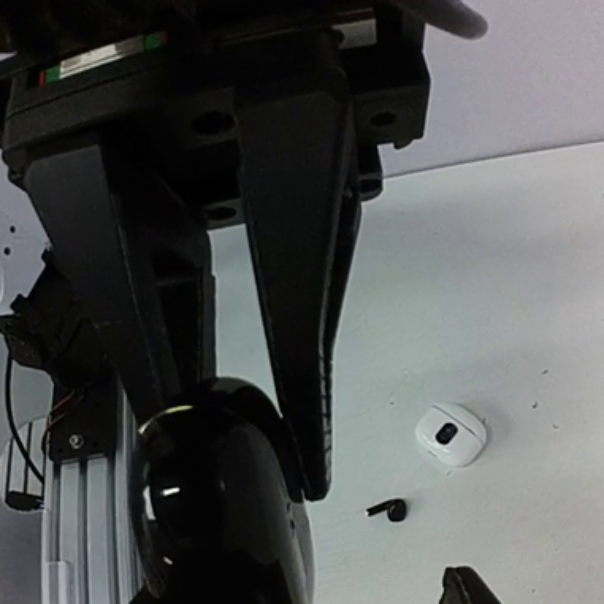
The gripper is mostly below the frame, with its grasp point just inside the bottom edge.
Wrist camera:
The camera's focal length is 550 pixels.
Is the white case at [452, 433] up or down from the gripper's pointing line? You'd move down.
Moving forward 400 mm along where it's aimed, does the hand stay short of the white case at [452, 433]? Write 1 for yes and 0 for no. 0
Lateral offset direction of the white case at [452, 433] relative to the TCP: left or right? Right, no doubt.
